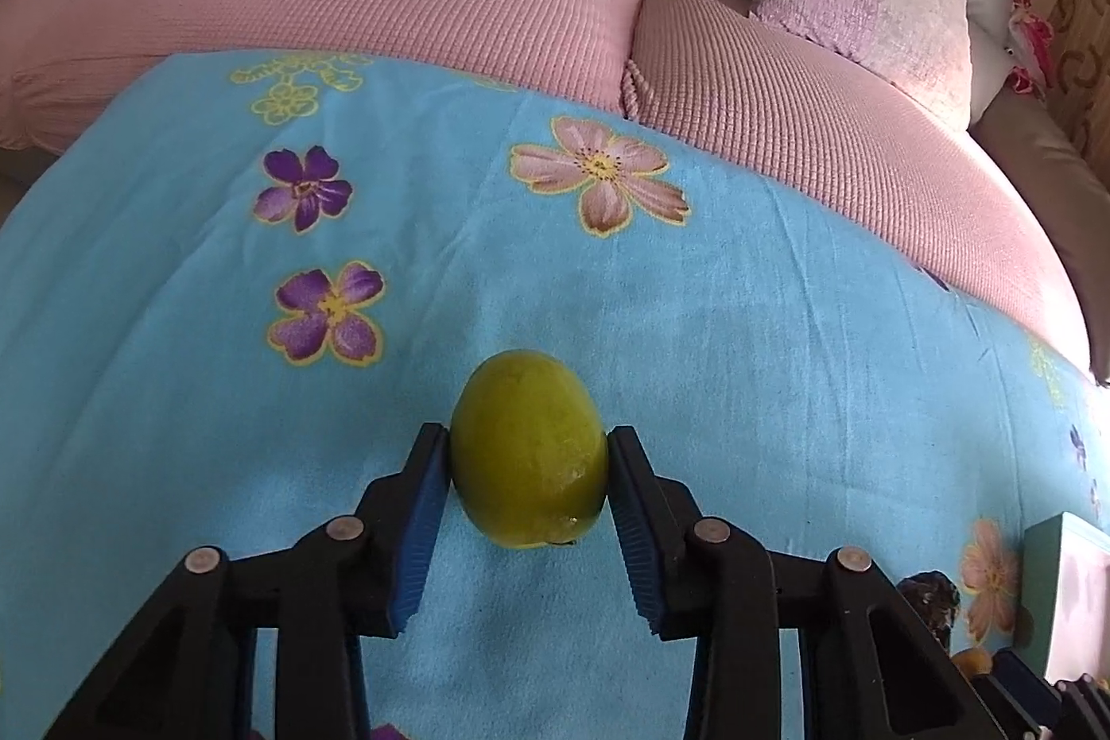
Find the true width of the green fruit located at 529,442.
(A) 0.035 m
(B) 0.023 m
A
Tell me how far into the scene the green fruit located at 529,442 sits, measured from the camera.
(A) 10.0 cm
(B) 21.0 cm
A
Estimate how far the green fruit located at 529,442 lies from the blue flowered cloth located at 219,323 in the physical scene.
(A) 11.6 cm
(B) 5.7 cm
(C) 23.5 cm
A
